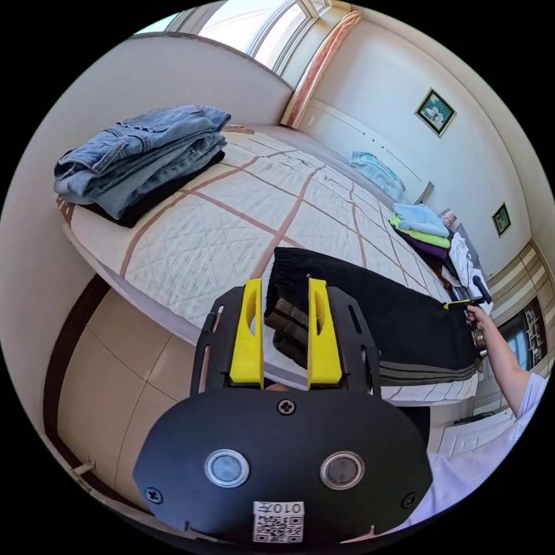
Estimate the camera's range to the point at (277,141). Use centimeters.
83.4 centimeters.

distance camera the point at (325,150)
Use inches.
55.8 inches.

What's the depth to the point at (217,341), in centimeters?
7.6 centimeters.

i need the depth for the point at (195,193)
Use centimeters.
28.4 centimeters.

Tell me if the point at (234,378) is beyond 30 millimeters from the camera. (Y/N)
Y.

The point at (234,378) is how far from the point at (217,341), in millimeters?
22 millimeters.

